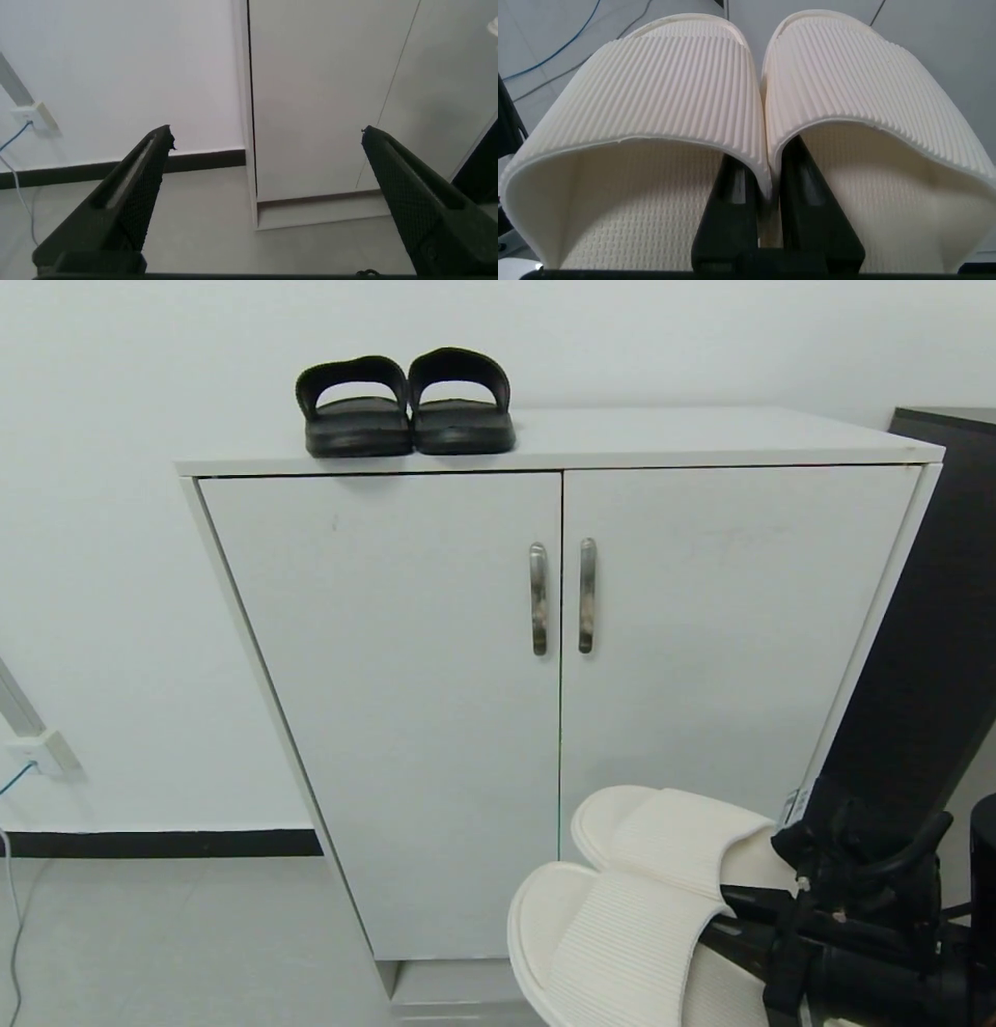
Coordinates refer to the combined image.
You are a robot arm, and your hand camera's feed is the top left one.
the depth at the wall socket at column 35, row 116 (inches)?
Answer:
23.9 inches
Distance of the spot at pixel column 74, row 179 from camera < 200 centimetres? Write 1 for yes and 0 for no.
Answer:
1
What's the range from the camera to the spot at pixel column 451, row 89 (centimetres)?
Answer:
42.3 centimetres
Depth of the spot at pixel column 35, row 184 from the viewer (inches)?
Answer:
29.2 inches
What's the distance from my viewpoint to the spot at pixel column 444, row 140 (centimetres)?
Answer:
49.4 centimetres
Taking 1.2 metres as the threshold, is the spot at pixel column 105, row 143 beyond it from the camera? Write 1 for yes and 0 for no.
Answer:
0
